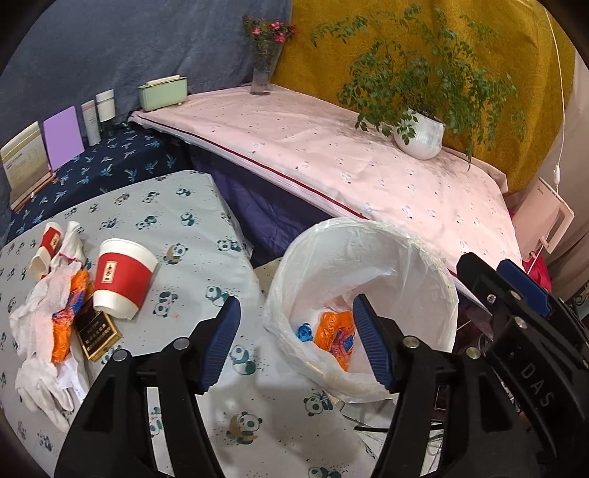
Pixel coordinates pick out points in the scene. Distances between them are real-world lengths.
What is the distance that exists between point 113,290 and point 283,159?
34.8cm

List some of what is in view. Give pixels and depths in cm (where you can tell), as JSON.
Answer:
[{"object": "black-and-gold box", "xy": [97, 334]}, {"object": "red-banded paper cup", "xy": [123, 278], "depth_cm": 19.0}, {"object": "blue scrap", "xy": [305, 332], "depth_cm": 43.1}, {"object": "panda-cloth table", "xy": [191, 205], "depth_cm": 34.8}, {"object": "white-lined trash bin", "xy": [434, 264], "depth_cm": 29.0}, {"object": "orange wrapper", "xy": [66, 323]}]

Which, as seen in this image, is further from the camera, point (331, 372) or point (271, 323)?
point (271, 323)

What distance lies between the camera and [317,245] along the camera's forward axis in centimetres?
32.7

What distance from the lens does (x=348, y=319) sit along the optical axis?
1.547 feet

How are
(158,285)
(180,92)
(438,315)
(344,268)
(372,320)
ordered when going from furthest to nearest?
(180,92)
(344,268)
(438,315)
(158,285)
(372,320)

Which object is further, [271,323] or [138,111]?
[138,111]

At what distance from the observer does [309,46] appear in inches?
29.66

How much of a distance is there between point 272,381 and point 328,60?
3.619 feet

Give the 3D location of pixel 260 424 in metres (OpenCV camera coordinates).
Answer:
(-0.031, 0.169, 0.153)

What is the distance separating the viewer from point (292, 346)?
0.203 metres

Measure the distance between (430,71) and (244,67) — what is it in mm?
931

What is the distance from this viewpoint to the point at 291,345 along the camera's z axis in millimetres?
203

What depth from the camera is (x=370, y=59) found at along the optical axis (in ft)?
1.348

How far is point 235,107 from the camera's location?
0.688 m

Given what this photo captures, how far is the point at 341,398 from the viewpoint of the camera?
0.642 feet

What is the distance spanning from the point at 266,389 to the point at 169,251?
214 mm

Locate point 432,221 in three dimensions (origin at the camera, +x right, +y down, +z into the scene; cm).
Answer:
(24.8, -3.2, 35.6)
